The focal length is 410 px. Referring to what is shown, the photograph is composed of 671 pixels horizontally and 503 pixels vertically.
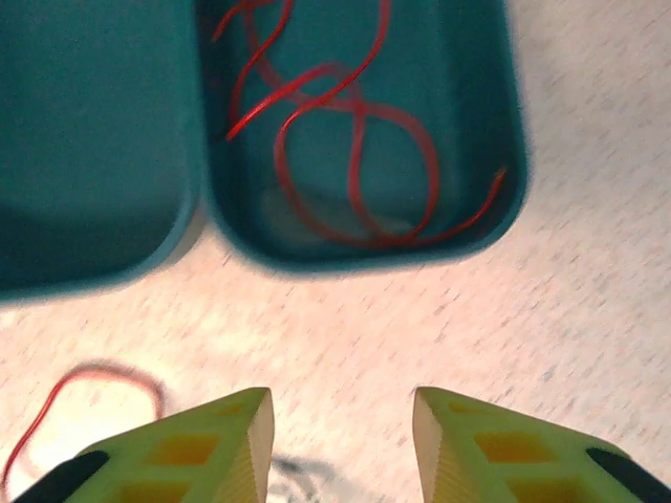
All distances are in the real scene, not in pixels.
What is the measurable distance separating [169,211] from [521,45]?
0.851 feet

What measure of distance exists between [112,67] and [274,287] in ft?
0.58

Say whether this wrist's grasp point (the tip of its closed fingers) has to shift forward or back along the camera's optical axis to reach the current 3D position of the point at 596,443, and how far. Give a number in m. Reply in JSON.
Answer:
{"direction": "back", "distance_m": 0.028}

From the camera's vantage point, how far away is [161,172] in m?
0.26

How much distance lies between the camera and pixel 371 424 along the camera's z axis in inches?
9.98

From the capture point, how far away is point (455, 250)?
0.20 meters

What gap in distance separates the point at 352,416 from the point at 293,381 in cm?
4.3

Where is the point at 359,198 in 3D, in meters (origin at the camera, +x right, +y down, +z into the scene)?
(0.014, -0.036, 0.261)

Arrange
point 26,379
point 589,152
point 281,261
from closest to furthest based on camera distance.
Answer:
point 281,261 → point 26,379 → point 589,152

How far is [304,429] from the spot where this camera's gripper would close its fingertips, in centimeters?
17.5

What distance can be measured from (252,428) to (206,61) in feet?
0.66

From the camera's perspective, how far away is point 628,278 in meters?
0.27

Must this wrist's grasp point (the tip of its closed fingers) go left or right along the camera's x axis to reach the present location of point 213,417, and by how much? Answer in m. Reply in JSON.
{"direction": "left", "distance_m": 0.024}

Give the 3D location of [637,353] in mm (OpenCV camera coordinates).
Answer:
(196, 64, 264)

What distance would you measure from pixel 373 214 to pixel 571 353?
0.16 metres

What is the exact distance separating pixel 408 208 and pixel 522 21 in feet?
0.51

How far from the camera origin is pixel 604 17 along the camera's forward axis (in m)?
0.28

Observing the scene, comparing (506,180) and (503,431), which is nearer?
(503,431)

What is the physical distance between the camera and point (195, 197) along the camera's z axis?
19.3 centimetres

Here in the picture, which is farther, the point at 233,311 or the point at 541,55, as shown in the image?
the point at 541,55

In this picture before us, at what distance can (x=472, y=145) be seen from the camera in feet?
0.81

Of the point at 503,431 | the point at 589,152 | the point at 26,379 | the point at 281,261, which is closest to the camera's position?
the point at 503,431

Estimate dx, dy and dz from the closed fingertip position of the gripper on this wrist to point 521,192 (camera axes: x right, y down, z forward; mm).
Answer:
(89, -66, 108)

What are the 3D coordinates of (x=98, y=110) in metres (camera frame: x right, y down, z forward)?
(-0.152, -0.092, 0.258)

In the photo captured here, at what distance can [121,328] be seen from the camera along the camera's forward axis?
0.25 m

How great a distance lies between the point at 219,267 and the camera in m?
0.26

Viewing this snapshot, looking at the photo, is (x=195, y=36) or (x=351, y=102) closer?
(x=195, y=36)
